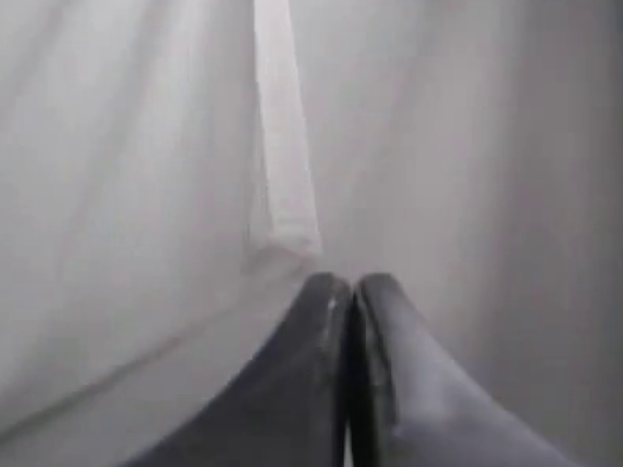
how far between the surface at (x=382, y=40) and the surface at (x=21, y=11)
(in mm) Return JSON. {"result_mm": 530}
Please tell me whether the surface at (x=339, y=349) or the surface at (x=582, y=67) is farther from the camera. Return JSON. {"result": "surface at (x=582, y=67)"}
Compute the depth of the surface at (x=382, y=40) in camera coordinates. (in mm) Return JSON. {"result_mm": 1151}
What's the distance to the surface at (x=93, y=308) from the camera position? (in mm) Return JSON. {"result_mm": 1131}
Using depth, how far is the surface at (x=339, y=349) from the surface at (x=93, y=308)? (in mm) Return JSON. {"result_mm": 1084}
Along the viewing direction, how far away is the surface at (x=21, y=11)? (in mm) Return JSON. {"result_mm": 1124}
